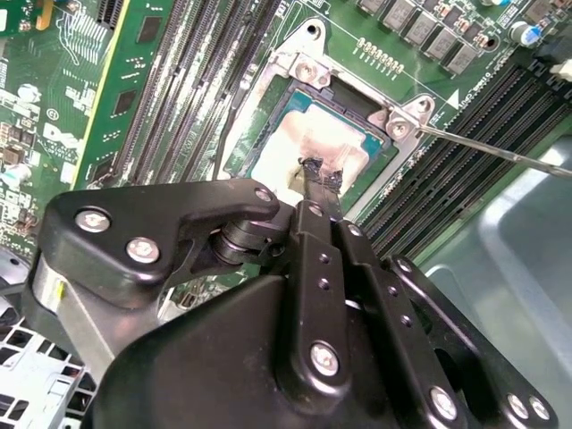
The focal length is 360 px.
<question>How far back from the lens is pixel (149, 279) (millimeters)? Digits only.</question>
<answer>67</answer>
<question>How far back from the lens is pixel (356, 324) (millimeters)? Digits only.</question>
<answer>86</answer>
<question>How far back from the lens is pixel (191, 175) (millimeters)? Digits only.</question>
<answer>171</answer>
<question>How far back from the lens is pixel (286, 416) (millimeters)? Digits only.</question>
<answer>57</answer>
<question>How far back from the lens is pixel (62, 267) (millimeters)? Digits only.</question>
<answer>68</answer>
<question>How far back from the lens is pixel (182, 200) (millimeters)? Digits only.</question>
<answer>91</answer>
